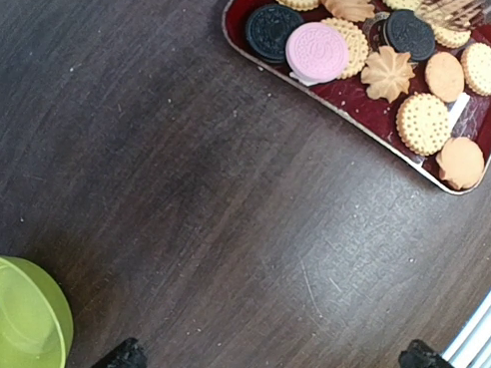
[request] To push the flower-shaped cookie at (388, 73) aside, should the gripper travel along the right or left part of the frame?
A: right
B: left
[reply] A: right
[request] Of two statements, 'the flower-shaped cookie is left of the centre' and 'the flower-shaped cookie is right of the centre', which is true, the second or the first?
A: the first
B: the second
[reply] B: the second
